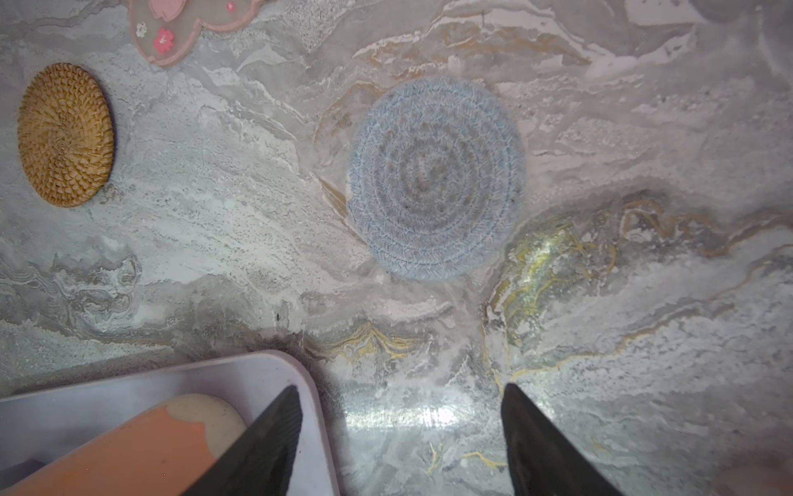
Q: aligned with the grey-blue disc within 20 millimeters? Yes or no?
A: no
Q: What is the forward (approach-axis) distance from the jaw tips to the grey-blue disc? I need it in mm. Roughly is fine.
A: 101 millimeters
